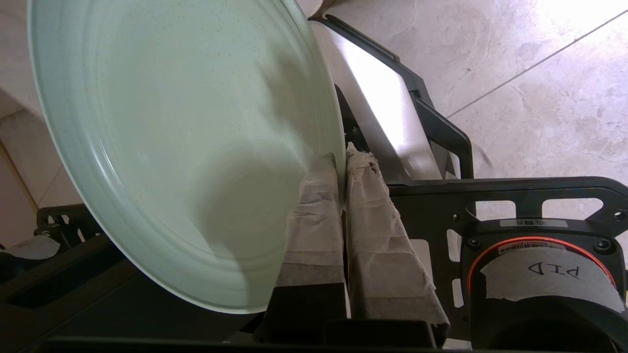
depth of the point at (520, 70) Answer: ~58 cm
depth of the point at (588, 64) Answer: ~54 cm
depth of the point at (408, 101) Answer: ~46 cm
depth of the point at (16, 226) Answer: ~149 cm
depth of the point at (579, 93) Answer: ~56 cm
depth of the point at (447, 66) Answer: ~62 cm
